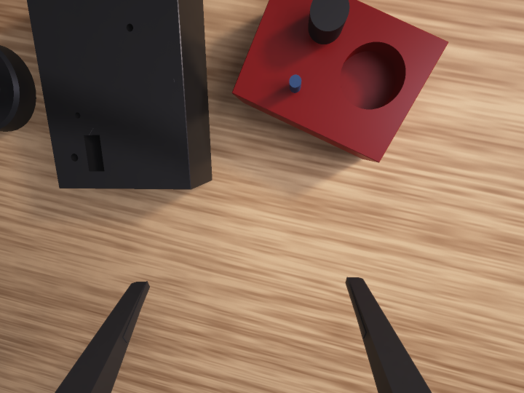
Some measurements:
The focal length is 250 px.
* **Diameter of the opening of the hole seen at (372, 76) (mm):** 46
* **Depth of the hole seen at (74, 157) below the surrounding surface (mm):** 5
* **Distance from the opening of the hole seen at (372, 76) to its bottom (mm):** 19
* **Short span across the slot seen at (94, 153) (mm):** 15
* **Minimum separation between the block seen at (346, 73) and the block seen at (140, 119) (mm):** 35
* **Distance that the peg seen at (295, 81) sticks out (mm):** 19
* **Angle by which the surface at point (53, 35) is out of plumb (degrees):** 90
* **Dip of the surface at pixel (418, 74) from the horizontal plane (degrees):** 0
